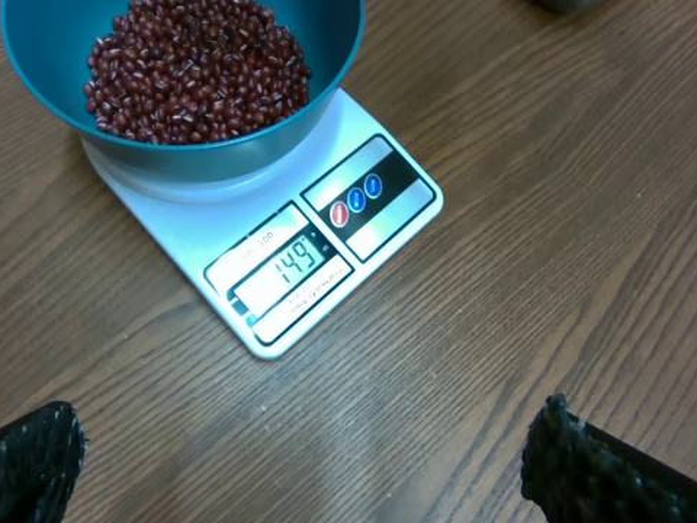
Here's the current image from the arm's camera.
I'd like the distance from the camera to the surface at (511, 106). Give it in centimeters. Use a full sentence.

The surface at (511, 106) has a depth from the camera of 34.8 cm.

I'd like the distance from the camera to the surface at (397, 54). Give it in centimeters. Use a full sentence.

The surface at (397, 54) has a depth from the camera of 35.1 cm.

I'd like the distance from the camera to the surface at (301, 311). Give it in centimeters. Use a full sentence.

The surface at (301, 311) has a depth from the camera of 26.0 cm.

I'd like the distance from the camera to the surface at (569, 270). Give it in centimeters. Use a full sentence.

The surface at (569, 270) has a depth from the camera of 30.9 cm.

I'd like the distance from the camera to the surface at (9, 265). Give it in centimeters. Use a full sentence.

The surface at (9, 265) has a depth from the camera of 26.0 cm.

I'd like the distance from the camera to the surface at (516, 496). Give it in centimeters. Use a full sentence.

The surface at (516, 496) has a depth from the camera of 25.8 cm.

